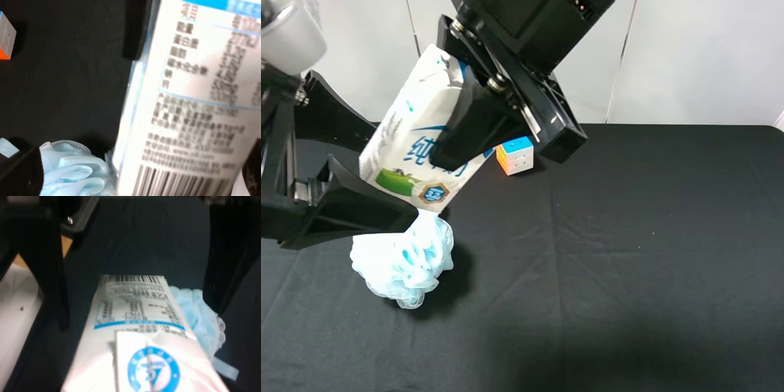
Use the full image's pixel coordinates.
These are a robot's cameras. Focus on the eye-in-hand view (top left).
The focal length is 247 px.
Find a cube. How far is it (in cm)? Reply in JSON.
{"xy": [6, 41], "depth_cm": 40.0}
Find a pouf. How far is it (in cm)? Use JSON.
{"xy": [73, 171], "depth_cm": 26.9}
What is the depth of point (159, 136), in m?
0.067
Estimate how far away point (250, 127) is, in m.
0.065
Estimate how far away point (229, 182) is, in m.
0.072
